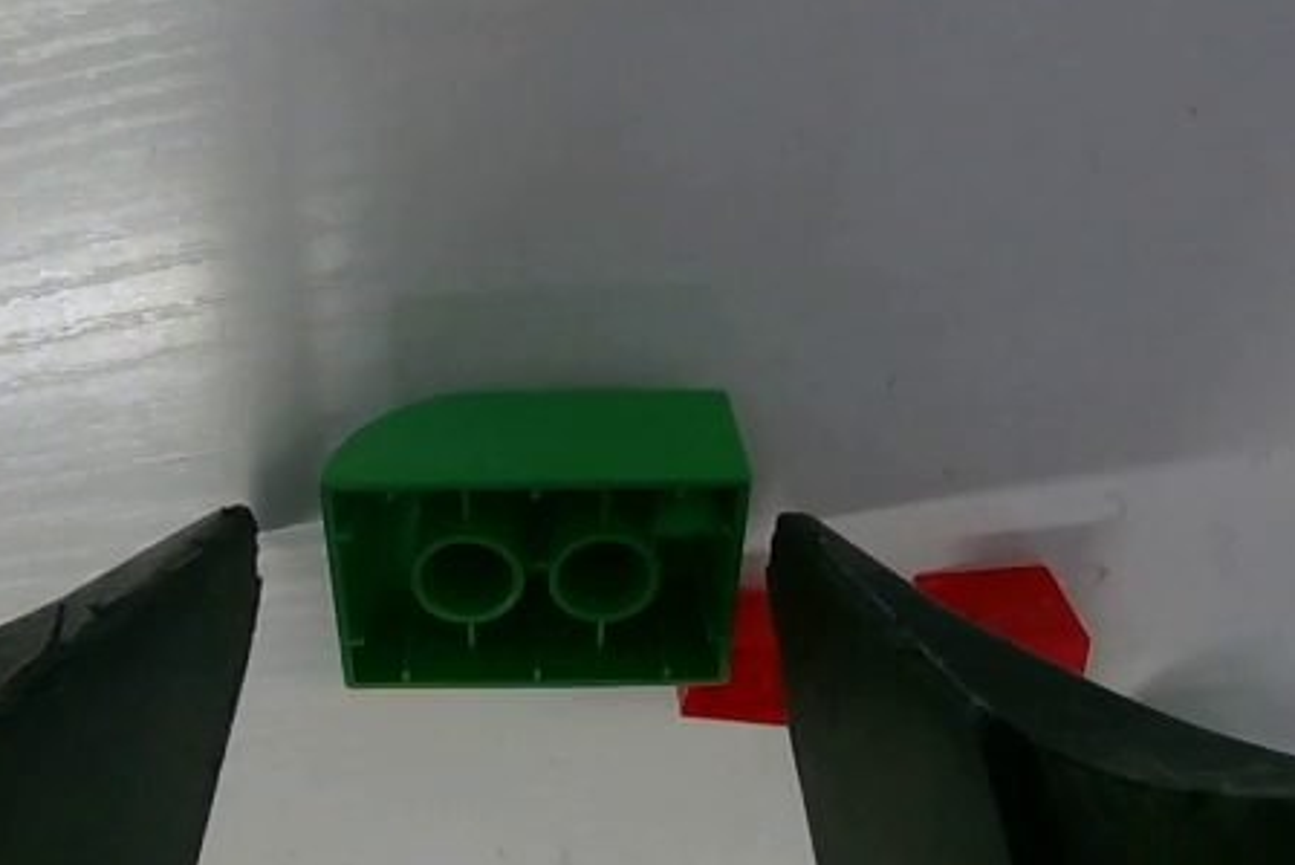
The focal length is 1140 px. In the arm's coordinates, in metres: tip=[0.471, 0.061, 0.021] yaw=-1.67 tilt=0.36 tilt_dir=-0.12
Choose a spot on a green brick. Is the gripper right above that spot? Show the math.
Green brick: pixel (530, 542)
Where the gripper would land: (508, 539)
Offset right in the picture ≈ 0.004 m
Offset up in the picture ≈ 0.009 m
Picture right, in the arm's axes = (cos(yaw), sin(yaw)) = (cos(-1.67), sin(-1.67)) = (-0.099, -0.995)
Picture up, in the arm's axes = (-sin(yaw), cos(yaw)) = (0.995, -0.099)
Move = offset right * picture right + offset up * picture up = 0.004 * (-0.099, -0.995) + 0.009 * (0.995, -0.099) = (0.009, -0.005) m
Goal = tip + move = (0.471, 0.061) + (0.009, -0.005) = (0.480, 0.056) m
Length of the move = sqrt(0.009^2 + (-0.005)^2) = 0.010 m
Lined up (within 0.02 m)? 0.010 < 0.02, so yes
